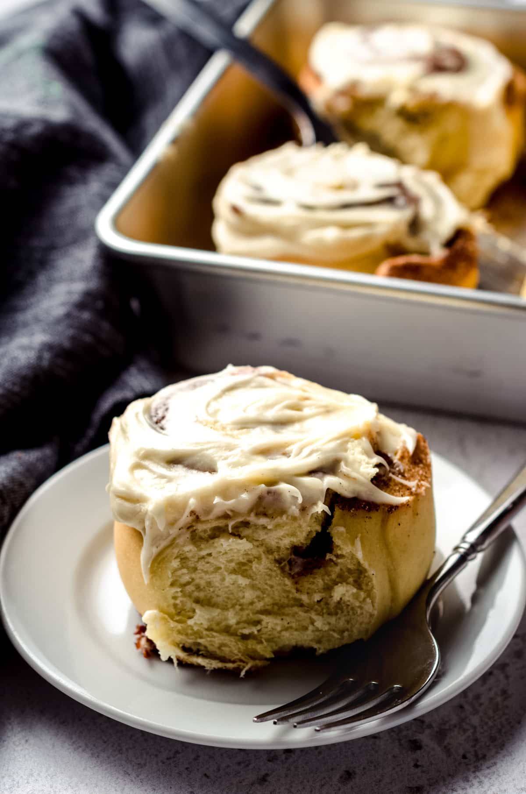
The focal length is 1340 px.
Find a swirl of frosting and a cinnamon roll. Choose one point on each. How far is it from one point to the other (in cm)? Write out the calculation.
Swirl of frosting: pixel (244, 451), depth ≈ 37.1 cm
Cinnamon roll: pixel (265, 516), depth ≈ 36.5 cm
Difference across the image ≈ 1.8 cm
Depth difference = 37.1 - 36.5 = 0.6 cm
Total distance = √(difference across the image² + depth difference²) = √(1.8² + 0.6²) = 1.9 cm
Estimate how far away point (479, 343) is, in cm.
47.1
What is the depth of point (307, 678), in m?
0.378
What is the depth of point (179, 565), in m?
0.374
